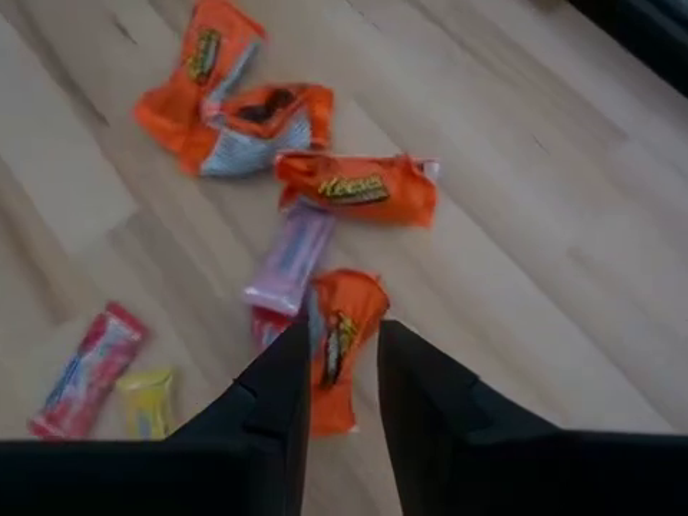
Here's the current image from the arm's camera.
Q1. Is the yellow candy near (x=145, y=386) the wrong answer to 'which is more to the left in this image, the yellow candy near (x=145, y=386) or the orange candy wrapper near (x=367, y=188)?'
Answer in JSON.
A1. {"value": "no"}

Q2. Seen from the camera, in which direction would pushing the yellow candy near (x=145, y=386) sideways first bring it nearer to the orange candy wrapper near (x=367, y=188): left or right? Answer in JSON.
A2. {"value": "right"}

